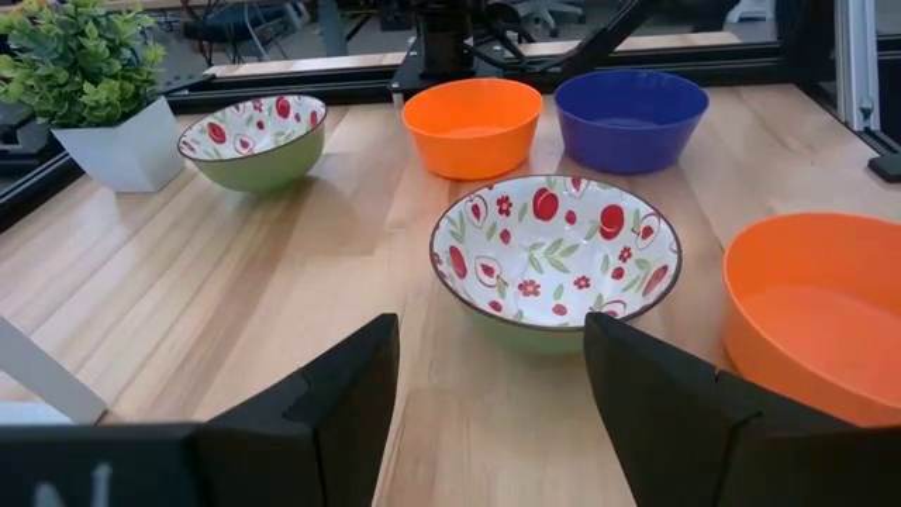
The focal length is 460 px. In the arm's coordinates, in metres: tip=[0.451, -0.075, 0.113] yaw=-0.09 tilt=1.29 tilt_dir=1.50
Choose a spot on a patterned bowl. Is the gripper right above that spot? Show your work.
Patterned bowl: pixel (555, 261)
Spot straight below the gripper: below the picture
Offset right in the picture: about 0.044 m
Offset up in the picture: about 0.144 m
Picture right, in the arm's axes = (cos(yaw), sin(yaw)) = (cos(-0.09), sin(-0.09)) = (0.996, -0.090)
Picture up, in the arm's axes = (-sin(yaw), cos(yaw)) = (0.090, 0.996)
Move = offset right * picture right + offset up * picture up = 0.044 * (0.996, -0.090) + 0.144 * (0.090, 0.996) = (0.057, 0.139) m
Target = tip + move = (0.451, -0.075) + (0.057, 0.139) = (0.508, 0.064) m
Length of the move = sqrt(0.057^2 + 0.139^2) = 0.150 m
Lined up (within 0.02 m)? 0.150 >= 0.02, so no
